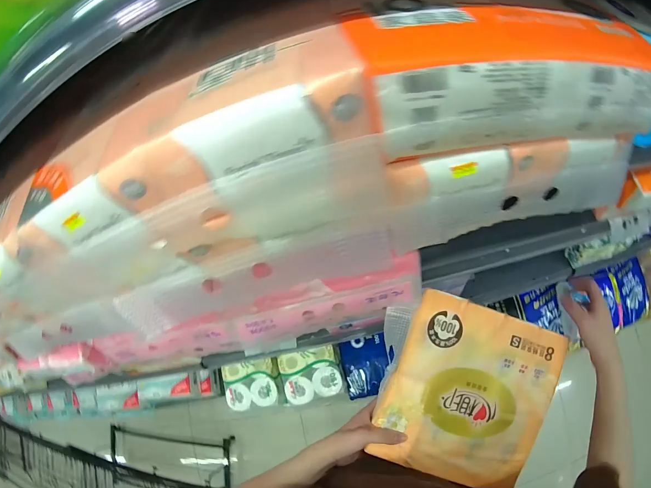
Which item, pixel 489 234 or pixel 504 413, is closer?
pixel 504 413

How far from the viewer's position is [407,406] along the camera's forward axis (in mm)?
432

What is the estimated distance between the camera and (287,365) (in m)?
1.139

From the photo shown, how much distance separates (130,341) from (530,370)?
0.636 metres

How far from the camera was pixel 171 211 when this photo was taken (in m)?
0.209

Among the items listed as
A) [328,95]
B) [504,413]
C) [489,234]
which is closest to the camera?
[328,95]

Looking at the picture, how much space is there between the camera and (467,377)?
42.7cm

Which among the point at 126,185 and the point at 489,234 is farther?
the point at 489,234

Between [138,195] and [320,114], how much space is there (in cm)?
12.2

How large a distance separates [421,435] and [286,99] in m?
0.455

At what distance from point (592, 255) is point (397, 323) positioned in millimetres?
793

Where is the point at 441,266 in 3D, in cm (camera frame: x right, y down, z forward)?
(23.3, 4.3, 65.5)

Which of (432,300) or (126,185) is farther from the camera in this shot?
(432,300)

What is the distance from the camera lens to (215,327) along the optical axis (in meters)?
0.477

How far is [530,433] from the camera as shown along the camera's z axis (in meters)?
0.380

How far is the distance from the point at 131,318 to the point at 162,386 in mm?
1247

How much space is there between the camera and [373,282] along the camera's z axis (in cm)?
45.9

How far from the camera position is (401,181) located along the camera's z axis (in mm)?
246

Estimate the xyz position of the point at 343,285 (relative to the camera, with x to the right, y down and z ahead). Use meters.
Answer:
(0.024, 0.055, 0.453)

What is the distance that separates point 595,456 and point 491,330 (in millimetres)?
272

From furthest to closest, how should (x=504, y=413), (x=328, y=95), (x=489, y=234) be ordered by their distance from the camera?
(x=489, y=234), (x=504, y=413), (x=328, y=95)

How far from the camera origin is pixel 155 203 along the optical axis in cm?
20.0

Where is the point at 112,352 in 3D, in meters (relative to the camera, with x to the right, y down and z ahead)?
(-0.387, 0.185, 0.503)
